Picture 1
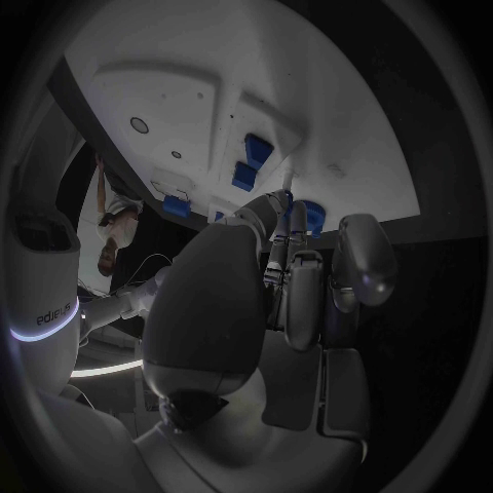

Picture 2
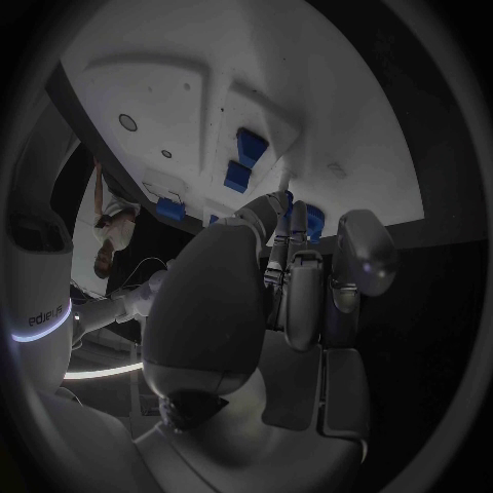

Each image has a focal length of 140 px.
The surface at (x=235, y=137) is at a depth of 96 mm.
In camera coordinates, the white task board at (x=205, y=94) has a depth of 70 mm.
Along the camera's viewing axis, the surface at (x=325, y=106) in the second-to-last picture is 67 mm out.
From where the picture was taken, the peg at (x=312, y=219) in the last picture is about 172 mm away.
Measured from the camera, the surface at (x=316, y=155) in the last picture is 99 mm away.
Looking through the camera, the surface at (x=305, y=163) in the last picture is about 112 mm away.
